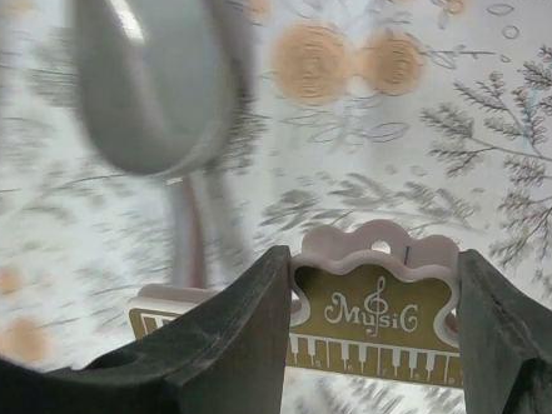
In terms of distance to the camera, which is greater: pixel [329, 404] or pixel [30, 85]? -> pixel [30, 85]
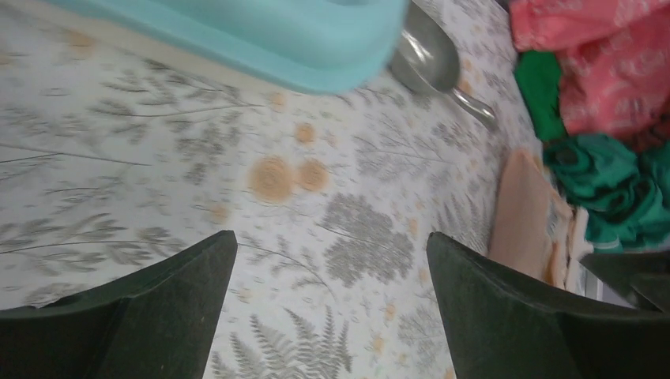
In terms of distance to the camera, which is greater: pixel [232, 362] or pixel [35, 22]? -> pixel [232, 362]
